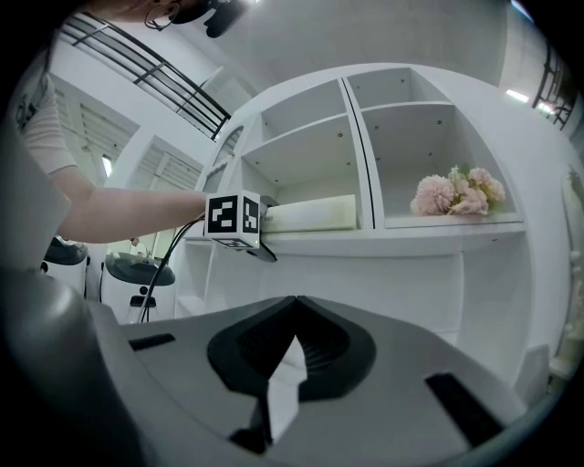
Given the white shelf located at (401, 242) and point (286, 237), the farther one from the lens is point (286, 237).
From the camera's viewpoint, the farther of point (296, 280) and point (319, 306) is point (296, 280).
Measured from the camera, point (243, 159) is 47.1 centimeters away.
